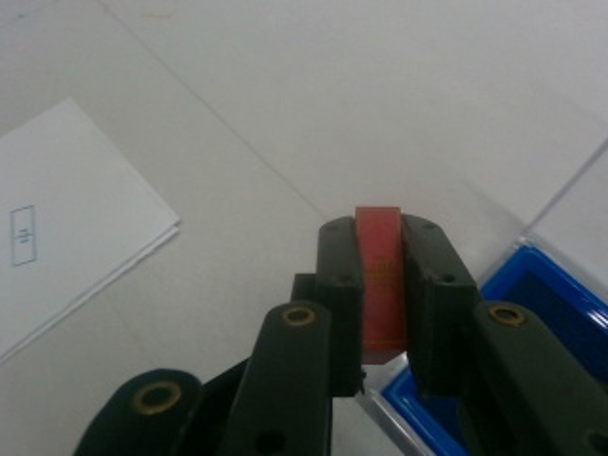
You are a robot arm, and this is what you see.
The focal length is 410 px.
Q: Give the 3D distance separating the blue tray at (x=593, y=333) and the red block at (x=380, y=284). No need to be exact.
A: Roughly 101 mm
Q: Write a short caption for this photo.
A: A robotic gripper grasps a red block over a pale tabletop.
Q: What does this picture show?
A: A dark gripper holds a red block above a pale surface, with white paper on the left and a blue tray-like item with clear edges on the right.
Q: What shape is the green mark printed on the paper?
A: The mark is blue, not green; it's a rectangle.
